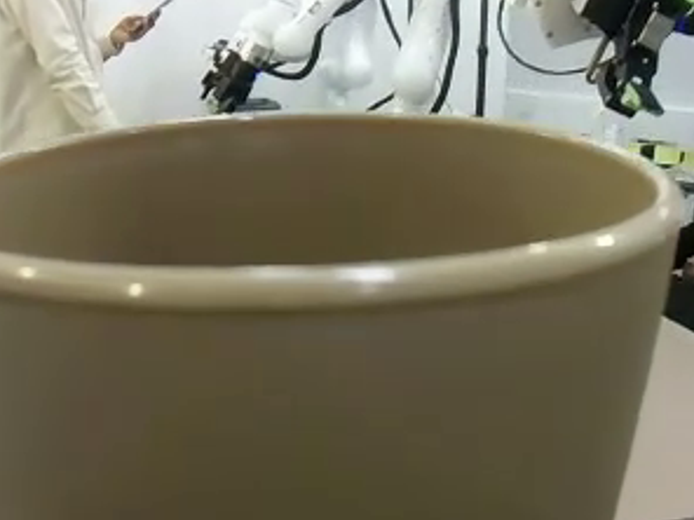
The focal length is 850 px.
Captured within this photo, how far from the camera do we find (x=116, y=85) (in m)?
2.642

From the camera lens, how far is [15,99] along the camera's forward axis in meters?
2.125

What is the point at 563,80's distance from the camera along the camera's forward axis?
7.418 feet

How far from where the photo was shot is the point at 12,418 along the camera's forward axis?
61mm

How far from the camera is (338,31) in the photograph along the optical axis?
8.751ft

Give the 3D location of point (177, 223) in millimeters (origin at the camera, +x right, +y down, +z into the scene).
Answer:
(-23, -5, 114)

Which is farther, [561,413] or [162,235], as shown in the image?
[162,235]

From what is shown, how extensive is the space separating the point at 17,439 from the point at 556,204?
69 mm

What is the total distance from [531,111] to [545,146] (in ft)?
7.546

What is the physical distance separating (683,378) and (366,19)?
2.302m

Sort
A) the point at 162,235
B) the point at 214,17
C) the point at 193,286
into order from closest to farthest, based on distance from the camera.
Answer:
the point at 193,286, the point at 162,235, the point at 214,17

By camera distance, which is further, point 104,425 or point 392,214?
point 392,214

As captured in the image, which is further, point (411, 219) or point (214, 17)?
point (214, 17)

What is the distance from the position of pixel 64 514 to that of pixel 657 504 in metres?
0.389

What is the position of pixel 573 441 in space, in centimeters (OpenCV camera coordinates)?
(1.8, 1.4, 6.4)

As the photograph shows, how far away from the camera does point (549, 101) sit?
2.288 m

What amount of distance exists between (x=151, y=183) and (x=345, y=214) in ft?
0.090

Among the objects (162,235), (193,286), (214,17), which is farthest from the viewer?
(214,17)

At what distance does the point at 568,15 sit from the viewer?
716 millimetres

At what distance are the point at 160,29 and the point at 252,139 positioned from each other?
273.1 centimetres

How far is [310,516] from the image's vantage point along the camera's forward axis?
5.8 cm

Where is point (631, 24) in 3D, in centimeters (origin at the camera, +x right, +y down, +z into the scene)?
(23.4, -19.9, 66.4)

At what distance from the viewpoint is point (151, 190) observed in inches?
4.40
